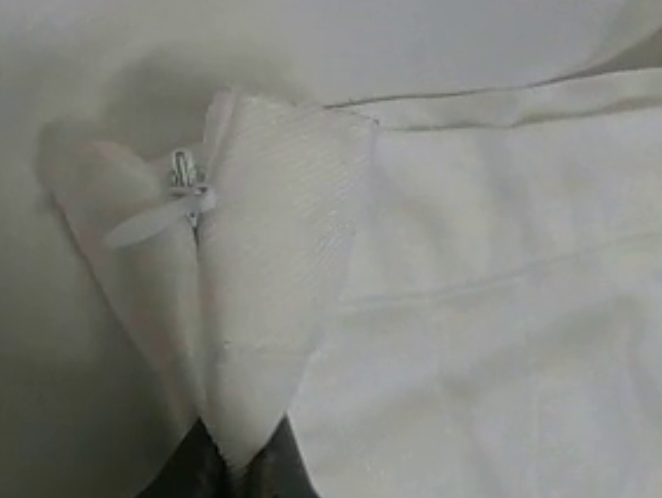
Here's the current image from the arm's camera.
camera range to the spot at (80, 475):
13 cm
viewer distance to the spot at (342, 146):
15 cm
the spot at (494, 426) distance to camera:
22 cm
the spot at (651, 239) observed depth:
26 cm
